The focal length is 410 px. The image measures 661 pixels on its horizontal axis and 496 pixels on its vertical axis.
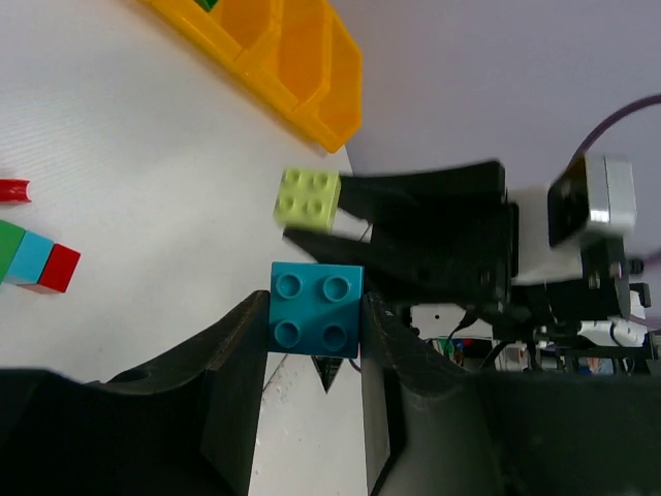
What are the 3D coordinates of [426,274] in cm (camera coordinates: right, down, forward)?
(5.5, 1.1, 22.5)

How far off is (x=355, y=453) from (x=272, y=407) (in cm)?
29.5

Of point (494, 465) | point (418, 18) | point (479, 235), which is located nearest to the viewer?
point (494, 465)

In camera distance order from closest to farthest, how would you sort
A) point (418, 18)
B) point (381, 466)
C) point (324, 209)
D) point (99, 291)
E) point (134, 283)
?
point (381, 466)
point (324, 209)
point (99, 291)
point (134, 283)
point (418, 18)

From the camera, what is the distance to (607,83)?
0.619 metres

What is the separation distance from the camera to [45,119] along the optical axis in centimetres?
30.8

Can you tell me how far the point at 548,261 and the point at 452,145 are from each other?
592 mm

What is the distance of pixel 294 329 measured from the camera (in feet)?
0.445

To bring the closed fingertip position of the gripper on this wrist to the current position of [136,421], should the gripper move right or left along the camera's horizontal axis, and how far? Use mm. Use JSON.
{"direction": "left", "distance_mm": 18}

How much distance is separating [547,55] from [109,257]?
2.250ft

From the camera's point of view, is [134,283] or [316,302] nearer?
[316,302]

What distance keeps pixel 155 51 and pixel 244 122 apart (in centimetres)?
13.8

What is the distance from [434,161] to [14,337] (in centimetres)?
70.9

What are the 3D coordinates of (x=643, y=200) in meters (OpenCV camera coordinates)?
(0.543, -0.091, 0.682)

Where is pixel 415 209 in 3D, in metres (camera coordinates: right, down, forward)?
(0.055, -0.028, 0.249)

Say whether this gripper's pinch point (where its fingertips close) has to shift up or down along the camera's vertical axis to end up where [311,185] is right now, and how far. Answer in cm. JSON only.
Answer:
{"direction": "up", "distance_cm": 5.3}

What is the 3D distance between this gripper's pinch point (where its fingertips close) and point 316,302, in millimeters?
14

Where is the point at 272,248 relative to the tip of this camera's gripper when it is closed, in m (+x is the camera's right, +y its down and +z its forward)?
(-0.069, -0.025, 0.407)

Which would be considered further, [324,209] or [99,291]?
[99,291]

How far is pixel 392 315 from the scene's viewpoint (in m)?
0.117

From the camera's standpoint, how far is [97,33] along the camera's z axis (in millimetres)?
348

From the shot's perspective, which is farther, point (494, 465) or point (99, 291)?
point (99, 291)

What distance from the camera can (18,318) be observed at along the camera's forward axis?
0.283m

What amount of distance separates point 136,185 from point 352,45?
451 millimetres

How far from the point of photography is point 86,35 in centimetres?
33.9

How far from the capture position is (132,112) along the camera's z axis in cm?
37.5

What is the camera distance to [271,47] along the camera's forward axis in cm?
46.5
